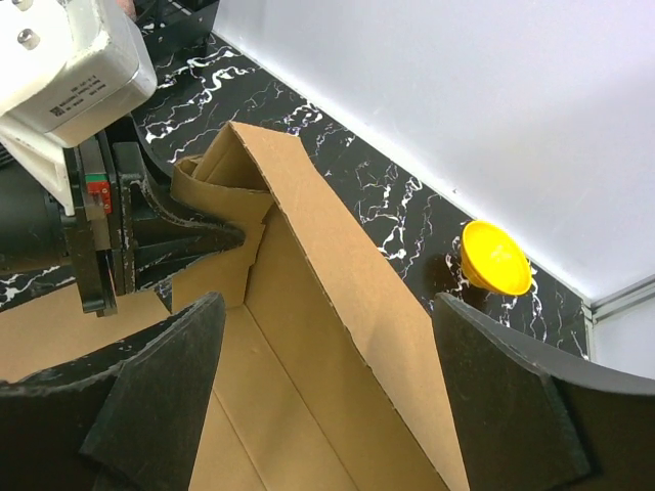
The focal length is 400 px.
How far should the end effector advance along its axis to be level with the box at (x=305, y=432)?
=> 2.1 cm
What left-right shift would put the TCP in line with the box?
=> left by 2.1 cm
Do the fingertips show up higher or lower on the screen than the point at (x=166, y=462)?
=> higher
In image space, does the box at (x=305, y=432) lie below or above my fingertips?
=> below
